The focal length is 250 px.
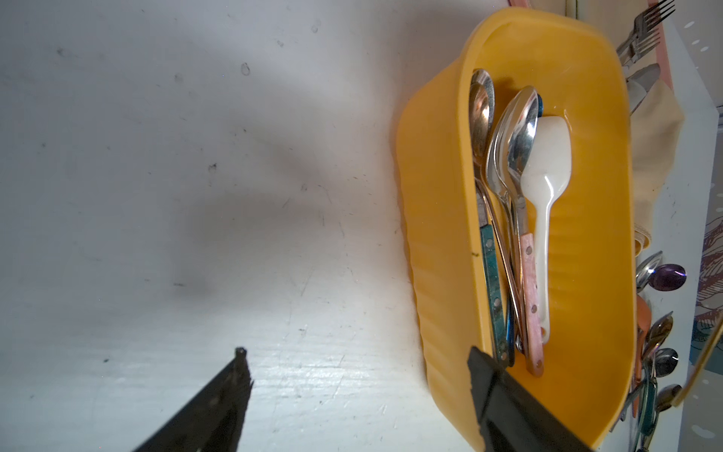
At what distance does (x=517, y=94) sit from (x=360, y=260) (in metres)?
0.153

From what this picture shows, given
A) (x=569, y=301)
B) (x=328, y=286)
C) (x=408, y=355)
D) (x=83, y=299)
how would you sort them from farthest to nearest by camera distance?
(x=569, y=301) > (x=408, y=355) > (x=328, y=286) > (x=83, y=299)

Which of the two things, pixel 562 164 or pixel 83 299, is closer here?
pixel 83 299

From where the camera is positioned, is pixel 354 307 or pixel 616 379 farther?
pixel 616 379

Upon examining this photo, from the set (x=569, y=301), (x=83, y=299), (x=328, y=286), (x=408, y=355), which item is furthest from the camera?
(x=569, y=301)

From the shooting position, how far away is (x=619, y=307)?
0.190m

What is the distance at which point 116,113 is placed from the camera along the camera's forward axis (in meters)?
0.103

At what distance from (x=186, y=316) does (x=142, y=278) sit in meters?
0.025

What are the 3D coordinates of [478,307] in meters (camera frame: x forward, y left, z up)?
(0.113, -0.054, -0.037)

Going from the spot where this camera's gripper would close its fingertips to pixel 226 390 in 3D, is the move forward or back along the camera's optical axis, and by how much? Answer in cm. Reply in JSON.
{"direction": "back", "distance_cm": 1.9}

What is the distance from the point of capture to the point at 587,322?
0.205 metres

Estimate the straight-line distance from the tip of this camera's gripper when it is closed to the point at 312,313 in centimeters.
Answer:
5.6

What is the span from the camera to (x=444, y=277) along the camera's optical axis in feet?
0.440

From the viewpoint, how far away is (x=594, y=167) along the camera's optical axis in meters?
0.189

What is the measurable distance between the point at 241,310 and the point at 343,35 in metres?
0.153

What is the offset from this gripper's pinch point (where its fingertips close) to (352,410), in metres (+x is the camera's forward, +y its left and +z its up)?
(0.064, 0.004, -0.062)

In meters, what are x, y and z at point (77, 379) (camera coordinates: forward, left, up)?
(0.101, 0.113, -0.060)

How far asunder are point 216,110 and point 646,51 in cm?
49.9

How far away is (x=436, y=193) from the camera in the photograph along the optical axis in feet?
0.419

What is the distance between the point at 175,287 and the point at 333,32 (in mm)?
149

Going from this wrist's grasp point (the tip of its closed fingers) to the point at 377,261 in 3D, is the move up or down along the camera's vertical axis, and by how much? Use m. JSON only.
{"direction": "up", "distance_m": 0.026}

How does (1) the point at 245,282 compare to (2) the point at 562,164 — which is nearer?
(1) the point at 245,282

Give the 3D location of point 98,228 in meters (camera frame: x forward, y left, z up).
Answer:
(0.102, 0.105, -0.003)

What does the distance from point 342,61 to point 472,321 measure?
148mm

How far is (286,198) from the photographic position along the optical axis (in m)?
0.136

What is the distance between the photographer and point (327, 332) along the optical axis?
5.87 inches

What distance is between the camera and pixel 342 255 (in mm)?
152
